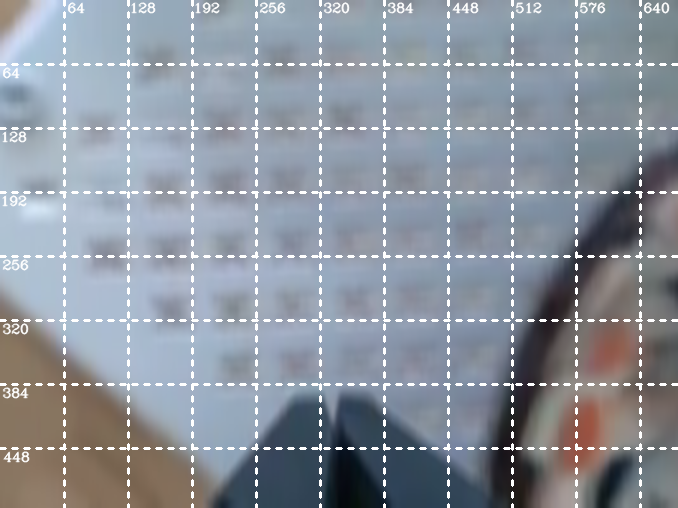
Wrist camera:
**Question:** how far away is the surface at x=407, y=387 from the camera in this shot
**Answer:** approx. 154 mm

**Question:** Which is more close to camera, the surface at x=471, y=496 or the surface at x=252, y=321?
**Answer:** the surface at x=471, y=496

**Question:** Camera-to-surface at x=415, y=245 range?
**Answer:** approx. 155 mm

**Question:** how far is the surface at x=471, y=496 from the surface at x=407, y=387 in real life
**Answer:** approx. 78 mm

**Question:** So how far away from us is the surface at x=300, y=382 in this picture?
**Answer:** approx. 152 mm

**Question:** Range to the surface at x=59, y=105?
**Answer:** approx. 146 mm

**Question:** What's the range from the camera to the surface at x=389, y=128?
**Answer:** approx. 155 mm

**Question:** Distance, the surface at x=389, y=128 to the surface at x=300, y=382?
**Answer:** approx. 50 mm

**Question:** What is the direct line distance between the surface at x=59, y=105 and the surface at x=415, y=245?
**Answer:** approx. 70 mm

